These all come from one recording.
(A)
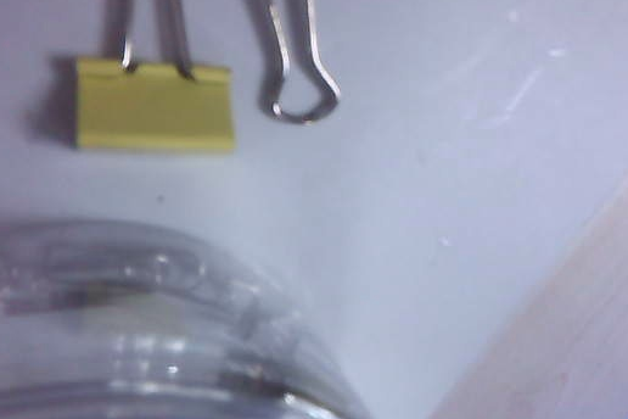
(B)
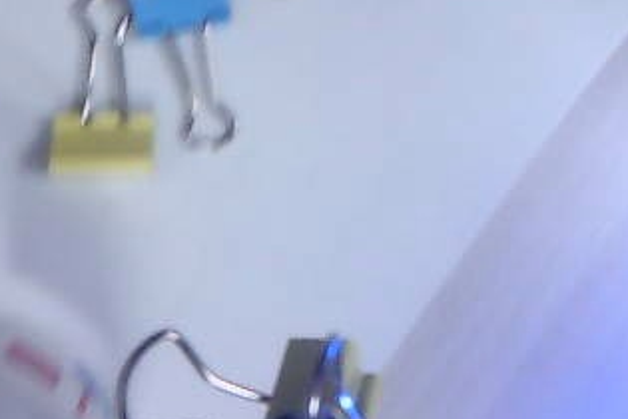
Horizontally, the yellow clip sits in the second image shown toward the left.
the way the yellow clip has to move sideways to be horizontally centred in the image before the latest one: right.
